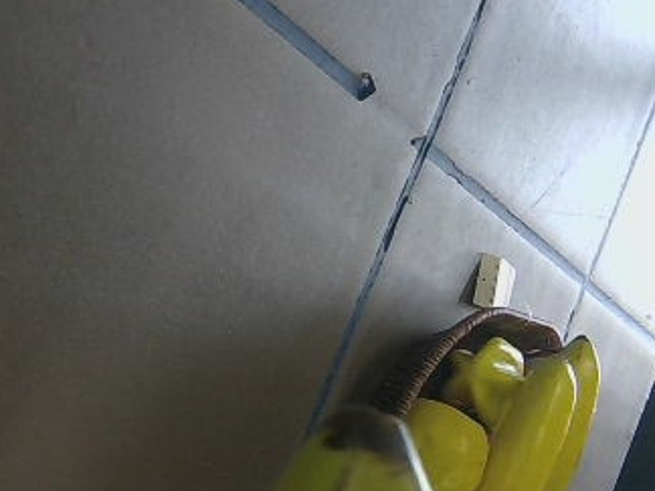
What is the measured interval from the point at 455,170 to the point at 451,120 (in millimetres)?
43

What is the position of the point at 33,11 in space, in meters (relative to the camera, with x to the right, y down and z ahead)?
(-0.114, -0.091, 0.352)

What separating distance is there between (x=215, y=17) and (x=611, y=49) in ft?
1.685

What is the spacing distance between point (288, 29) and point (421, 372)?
0.847ft

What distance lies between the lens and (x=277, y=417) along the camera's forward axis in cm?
57.8

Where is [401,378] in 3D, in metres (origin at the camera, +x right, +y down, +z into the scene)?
(0.049, 0.090, 0.649)

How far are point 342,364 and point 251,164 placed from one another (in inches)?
7.36

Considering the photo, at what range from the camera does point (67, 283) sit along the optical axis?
409 millimetres

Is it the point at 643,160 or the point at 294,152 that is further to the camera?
the point at 643,160

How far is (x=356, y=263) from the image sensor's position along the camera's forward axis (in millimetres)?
601

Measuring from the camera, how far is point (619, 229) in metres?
1.007

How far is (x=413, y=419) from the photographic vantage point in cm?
63.2

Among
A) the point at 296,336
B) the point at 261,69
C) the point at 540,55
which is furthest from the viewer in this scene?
the point at 540,55

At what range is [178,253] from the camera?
46.3 centimetres

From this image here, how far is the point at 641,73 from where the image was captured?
3.035 ft

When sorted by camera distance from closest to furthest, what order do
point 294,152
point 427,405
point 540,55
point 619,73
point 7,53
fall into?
point 7,53, point 294,152, point 427,405, point 540,55, point 619,73

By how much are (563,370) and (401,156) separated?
0.651 ft

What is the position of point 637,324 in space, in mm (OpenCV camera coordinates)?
(369, 93, 1167)

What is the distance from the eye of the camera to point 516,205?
30.53 inches

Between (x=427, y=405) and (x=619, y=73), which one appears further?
(x=619, y=73)

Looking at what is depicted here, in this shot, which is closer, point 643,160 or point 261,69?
point 261,69

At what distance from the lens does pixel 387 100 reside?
0.576 meters

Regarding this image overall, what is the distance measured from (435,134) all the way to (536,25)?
0.145 metres
